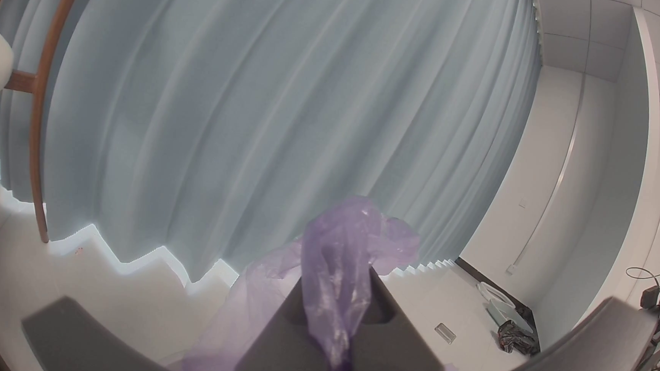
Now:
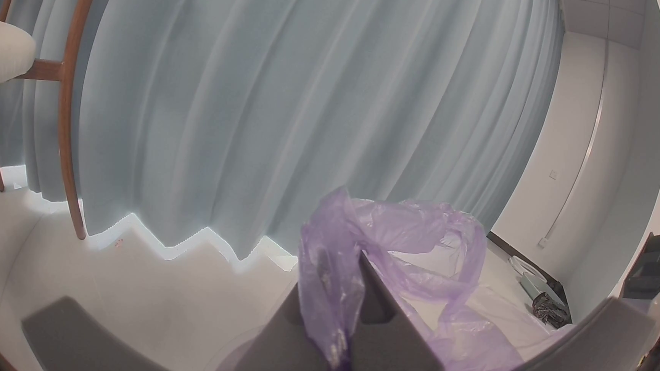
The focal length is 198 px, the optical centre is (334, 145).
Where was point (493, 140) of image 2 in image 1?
[460, 171]
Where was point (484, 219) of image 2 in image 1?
[451, 246]
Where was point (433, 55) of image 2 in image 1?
[399, 90]
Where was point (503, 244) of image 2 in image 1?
[471, 269]
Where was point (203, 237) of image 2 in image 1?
[158, 255]
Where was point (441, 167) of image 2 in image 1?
[404, 197]
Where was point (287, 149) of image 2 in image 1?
[239, 179]
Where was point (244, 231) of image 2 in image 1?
[198, 254]
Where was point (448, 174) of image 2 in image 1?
[411, 204]
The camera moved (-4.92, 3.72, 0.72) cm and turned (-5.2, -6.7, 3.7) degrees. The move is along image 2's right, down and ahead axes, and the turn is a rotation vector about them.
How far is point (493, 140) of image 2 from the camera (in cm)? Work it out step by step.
In image 1: (460, 171)
Lens distortion: too large to triangulate
Estimated depth ≈ 93.5 cm
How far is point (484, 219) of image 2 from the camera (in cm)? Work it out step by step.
In image 1: (451, 246)
Lens distortion: too large to triangulate
Estimated depth ≈ 144.4 cm
